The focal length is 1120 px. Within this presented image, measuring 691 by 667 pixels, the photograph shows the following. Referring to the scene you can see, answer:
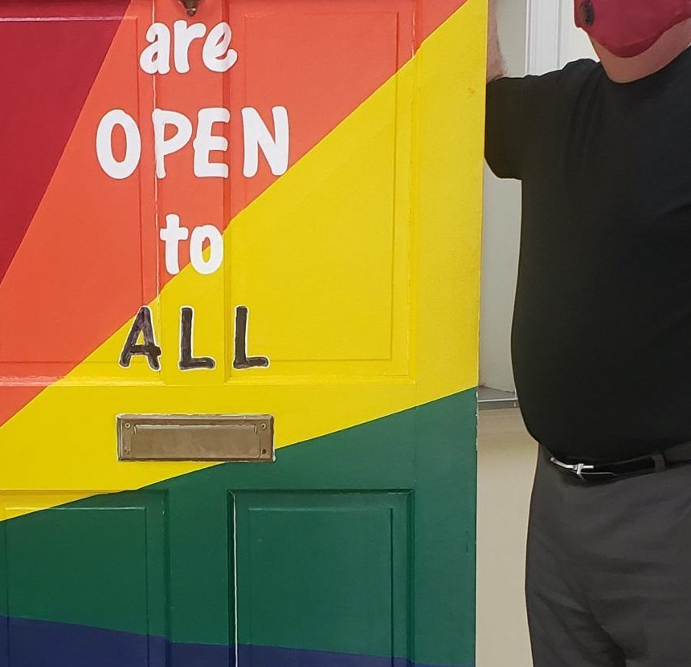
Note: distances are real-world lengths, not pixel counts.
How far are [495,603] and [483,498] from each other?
0.25m

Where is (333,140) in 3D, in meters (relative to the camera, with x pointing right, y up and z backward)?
(-0.02, 0.31, -1.75)

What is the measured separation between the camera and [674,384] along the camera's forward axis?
65.0 inches

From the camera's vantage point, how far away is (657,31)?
159 centimetres

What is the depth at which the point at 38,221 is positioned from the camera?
1731 mm

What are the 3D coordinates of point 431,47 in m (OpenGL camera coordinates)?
(0.13, 0.44, -1.73)

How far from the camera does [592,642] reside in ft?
5.92

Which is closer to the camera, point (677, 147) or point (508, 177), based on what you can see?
point (677, 147)

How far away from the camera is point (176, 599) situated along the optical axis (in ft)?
6.11

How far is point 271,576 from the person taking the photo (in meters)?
1.88

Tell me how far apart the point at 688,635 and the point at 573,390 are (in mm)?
376

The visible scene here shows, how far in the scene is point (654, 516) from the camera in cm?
167

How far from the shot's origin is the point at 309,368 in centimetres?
183

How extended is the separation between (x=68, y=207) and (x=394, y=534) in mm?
756

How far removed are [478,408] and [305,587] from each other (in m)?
0.59

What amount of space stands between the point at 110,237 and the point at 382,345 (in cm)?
47

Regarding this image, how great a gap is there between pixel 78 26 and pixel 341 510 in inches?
35.0

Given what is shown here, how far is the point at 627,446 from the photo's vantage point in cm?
168

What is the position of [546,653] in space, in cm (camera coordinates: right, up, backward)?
(32, -51, -187)
